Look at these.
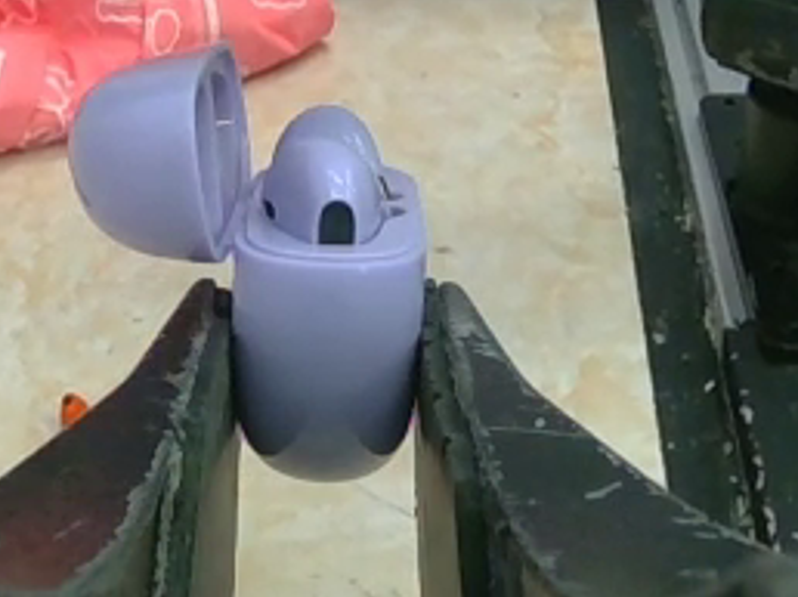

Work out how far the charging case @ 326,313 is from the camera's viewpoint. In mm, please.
118
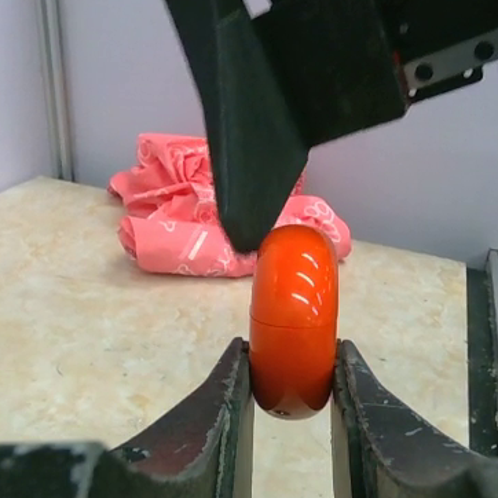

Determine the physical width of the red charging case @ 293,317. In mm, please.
19
